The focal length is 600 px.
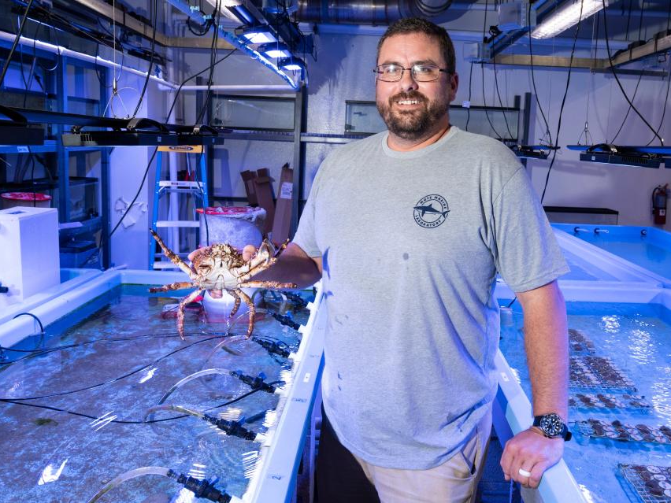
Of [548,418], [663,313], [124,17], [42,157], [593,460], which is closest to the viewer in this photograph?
[548,418]

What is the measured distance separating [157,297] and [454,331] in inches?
98.5

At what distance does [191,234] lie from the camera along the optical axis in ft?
26.2

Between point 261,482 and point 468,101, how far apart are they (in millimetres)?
6925

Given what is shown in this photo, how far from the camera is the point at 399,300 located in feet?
4.62

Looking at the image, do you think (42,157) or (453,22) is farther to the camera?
(453,22)

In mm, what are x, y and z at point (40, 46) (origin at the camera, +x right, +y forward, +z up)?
(-2308, 4743, 1604)

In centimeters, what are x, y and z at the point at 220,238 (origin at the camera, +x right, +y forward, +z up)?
(-77, 402, 8)

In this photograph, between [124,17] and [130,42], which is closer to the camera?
[124,17]

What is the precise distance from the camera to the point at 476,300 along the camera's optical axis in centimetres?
142

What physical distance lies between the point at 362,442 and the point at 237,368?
1.20m

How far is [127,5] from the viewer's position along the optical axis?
608cm

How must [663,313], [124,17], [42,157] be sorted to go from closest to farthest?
[663,313] < [124,17] < [42,157]

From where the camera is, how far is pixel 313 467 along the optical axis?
7.37 ft

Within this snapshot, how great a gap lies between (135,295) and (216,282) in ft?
7.21

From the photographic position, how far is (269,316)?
3.23 metres

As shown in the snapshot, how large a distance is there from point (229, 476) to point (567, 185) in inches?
300

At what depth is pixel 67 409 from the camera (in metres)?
2.19

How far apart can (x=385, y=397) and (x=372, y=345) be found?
0.13 metres

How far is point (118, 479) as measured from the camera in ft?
5.61

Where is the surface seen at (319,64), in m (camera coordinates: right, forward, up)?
(-0.22, 8.09, 2.53)

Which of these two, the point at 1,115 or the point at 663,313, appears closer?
the point at 1,115

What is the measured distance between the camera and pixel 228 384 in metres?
2.43
